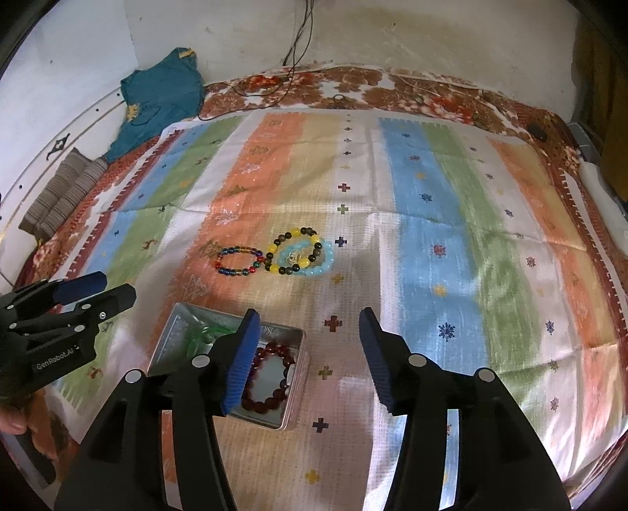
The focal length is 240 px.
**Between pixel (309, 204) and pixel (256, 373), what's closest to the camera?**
Pixel (256, 373)

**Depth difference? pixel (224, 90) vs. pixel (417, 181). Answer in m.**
0.351 meters

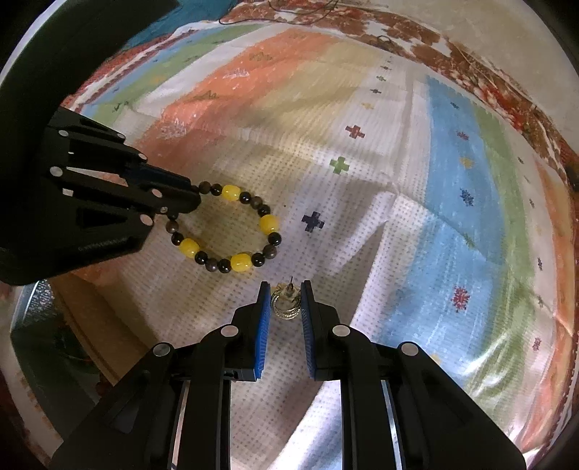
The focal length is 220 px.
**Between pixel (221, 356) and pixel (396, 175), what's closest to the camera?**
Pixel (221, 356)

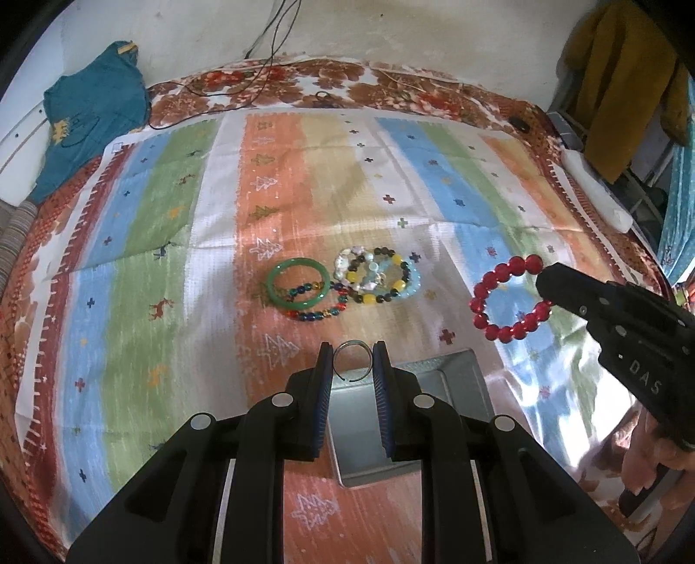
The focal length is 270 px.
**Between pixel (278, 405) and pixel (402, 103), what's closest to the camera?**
Pixel (278, 405)

